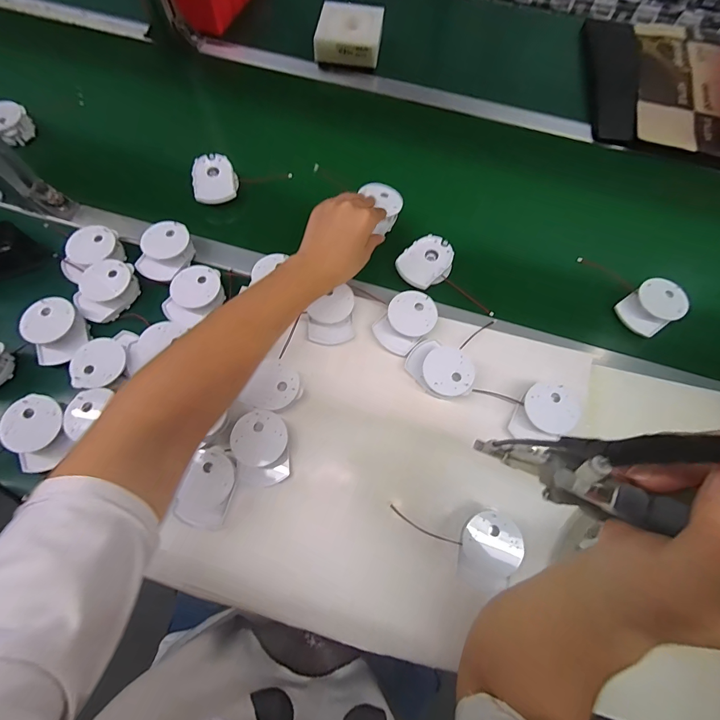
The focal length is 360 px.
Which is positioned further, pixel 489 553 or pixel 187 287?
pixel 187 287

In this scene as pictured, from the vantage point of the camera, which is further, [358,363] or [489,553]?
[358,363]

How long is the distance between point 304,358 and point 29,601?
1.080 feet

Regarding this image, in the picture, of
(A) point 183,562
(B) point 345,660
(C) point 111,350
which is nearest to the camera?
(A) point 183,562

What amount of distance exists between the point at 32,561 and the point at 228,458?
0.229 meters

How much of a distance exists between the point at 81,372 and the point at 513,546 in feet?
1.749

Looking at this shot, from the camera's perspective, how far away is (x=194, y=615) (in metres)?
0.549

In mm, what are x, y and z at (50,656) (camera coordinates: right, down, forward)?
(-151, 145, 177)

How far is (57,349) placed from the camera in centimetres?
46.9

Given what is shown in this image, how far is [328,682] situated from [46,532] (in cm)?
32.5

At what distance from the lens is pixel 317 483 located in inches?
17.42

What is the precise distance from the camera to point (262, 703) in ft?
1.014

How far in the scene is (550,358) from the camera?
0.474 metres

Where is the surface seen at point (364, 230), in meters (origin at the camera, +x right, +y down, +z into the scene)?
(0.005, -0.148, 0.414)

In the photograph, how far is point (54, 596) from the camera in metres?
0.186

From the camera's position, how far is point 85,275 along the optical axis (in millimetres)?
488

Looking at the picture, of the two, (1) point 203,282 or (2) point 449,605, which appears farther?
(1) point 203,282

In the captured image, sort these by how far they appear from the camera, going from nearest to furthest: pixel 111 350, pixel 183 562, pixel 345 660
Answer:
pixel 183 562, pixel 345 660, pixel 111 350

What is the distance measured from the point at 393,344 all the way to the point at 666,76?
753mm

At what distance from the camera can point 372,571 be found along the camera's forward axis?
1.379 feet

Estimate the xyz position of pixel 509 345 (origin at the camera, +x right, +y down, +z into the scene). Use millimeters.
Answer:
(201, -19, 488)

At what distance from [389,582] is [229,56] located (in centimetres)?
98.1

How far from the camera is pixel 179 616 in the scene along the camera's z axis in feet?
1.775
